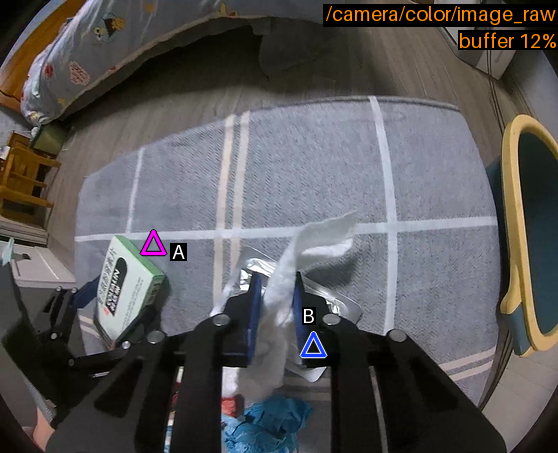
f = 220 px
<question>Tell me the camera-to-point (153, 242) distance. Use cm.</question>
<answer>18.2 cm</answer>
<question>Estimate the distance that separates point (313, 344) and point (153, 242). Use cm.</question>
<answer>17.6 cm</answer>
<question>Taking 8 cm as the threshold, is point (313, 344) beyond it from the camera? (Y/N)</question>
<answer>N</answer>
